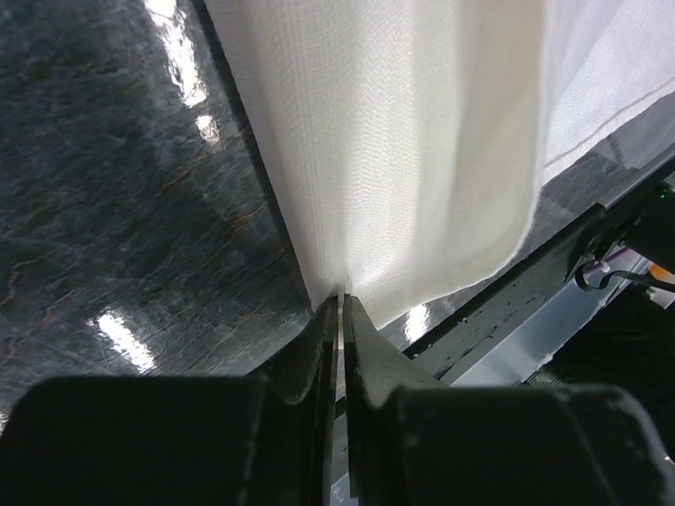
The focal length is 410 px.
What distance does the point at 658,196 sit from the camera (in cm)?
37.2

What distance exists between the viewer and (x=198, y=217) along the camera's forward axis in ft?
0.306

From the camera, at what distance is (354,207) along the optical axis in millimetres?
128

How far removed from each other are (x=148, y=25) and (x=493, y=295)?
26.8cm

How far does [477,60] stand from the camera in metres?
0.127

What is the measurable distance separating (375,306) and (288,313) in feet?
0.163

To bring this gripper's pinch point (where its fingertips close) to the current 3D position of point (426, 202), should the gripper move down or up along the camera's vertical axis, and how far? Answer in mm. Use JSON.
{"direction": "up", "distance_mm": 38}

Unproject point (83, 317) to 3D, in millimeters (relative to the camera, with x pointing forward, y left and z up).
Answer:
(90, 57, -14)

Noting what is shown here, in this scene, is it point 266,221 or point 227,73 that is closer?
point 227,73

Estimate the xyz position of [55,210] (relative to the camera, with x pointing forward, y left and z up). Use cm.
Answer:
(7.3, 5.1, 0.8)

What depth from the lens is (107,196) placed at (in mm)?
77

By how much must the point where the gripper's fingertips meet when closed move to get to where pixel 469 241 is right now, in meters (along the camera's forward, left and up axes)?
(0.053, -0.064, 0.025)

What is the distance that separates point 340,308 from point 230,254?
0.055 meters

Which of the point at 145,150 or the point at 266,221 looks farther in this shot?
the point at 266,221

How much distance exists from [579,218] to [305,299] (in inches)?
10.46

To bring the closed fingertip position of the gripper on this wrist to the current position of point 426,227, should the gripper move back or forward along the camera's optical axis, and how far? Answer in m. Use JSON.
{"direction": "forward", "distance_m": 0.020}

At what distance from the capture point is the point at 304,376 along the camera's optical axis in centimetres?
8.0

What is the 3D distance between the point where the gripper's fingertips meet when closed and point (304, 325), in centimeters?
1.5

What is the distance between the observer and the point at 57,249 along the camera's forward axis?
7.7cm

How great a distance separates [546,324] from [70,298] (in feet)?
1.729

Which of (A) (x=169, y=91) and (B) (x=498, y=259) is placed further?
(B) (x=498, y=259)

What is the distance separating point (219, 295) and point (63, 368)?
0.039 meters

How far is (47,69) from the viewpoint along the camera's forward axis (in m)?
0.060

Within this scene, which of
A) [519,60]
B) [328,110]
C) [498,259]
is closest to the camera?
[328,110]

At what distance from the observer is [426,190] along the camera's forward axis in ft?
0.501

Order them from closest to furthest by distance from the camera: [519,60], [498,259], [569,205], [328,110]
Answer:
[328,110] < [519,60] < [498,259] < [569,205]

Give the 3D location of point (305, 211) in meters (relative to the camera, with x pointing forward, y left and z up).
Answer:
(0.113, 0.010, 0.012)
